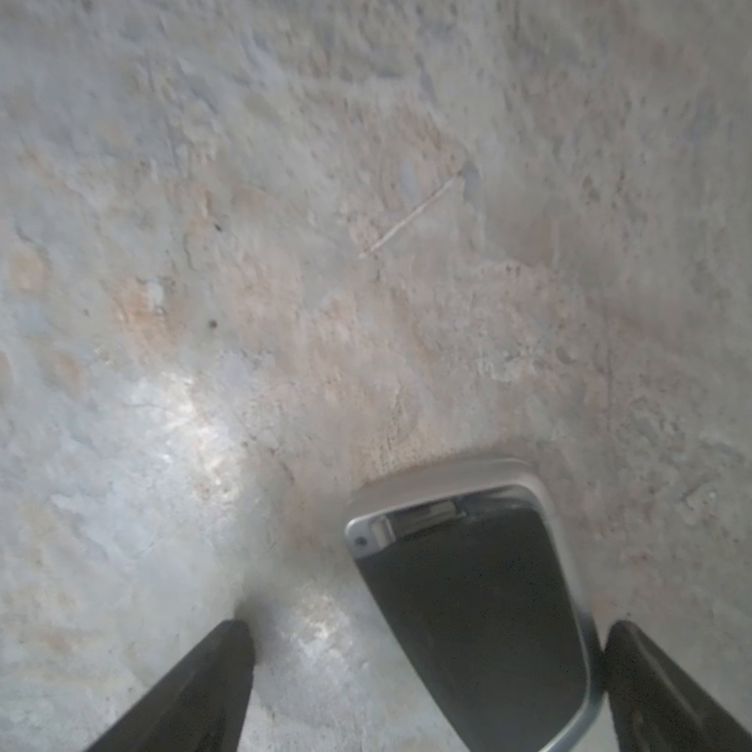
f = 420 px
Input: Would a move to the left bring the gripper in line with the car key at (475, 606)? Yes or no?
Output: No
